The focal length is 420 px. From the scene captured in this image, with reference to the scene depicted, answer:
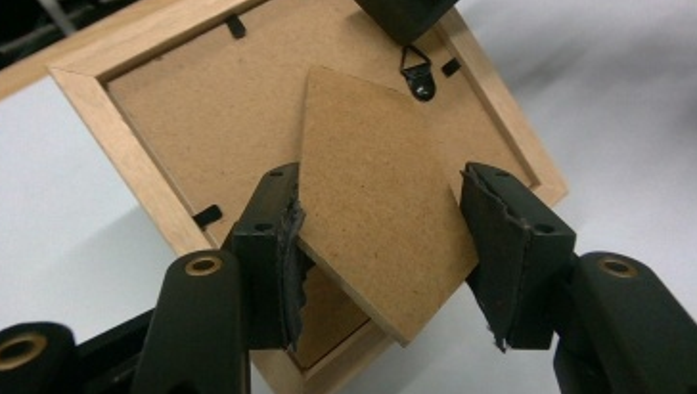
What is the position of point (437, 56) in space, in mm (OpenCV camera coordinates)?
(31, -49, 142)

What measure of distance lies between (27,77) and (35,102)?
0.09 m

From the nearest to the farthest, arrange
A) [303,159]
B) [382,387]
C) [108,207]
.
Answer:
[303,159], [382,387], [108,207]

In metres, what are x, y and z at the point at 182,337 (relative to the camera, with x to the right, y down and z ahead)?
(-0.021, 0.017, 0.052)

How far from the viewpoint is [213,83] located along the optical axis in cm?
11.4

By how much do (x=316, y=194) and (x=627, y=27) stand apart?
0.24m

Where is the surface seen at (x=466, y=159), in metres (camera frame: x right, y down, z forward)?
(0.038, -0.012, 0.136)

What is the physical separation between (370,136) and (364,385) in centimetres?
8.6

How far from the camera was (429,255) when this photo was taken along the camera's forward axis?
0.259 ft

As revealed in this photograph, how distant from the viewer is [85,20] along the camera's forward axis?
1.61 m

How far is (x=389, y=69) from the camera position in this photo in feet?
0.45

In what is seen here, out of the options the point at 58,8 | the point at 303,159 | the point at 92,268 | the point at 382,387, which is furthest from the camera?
the point at 58,8

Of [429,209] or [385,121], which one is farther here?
[385,121]

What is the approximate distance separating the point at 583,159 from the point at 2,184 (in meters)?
0.30

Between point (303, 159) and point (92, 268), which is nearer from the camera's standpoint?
point (303, 159)

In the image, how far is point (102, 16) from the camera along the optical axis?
161.3 centimetres

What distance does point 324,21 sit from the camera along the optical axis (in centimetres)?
13.0

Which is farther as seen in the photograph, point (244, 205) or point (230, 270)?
point (244, 205)

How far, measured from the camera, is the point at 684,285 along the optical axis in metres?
0.14

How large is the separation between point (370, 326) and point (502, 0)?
23.7 centimetres

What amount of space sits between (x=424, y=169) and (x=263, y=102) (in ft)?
0.17

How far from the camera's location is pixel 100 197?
214 millimetres

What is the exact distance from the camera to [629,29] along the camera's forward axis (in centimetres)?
22.6
